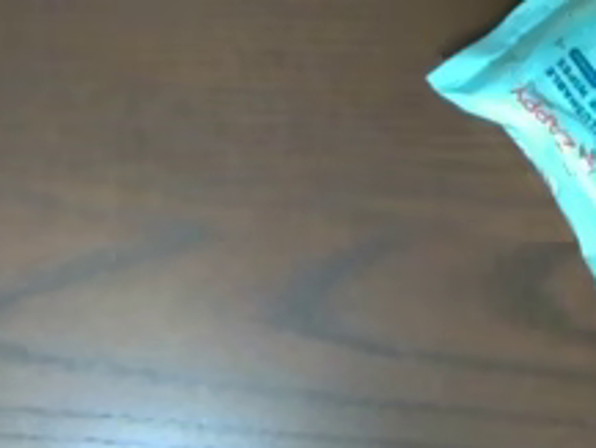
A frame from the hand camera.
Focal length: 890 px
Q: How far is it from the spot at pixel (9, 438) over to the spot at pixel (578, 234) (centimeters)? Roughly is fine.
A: 25
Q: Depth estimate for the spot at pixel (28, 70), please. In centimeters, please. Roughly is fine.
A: 39
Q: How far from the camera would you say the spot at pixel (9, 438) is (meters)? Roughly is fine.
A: 0.39
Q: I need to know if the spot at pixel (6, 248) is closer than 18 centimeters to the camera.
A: no
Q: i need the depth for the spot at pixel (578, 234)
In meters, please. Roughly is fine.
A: 0.36
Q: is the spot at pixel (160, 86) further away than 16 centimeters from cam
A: yes
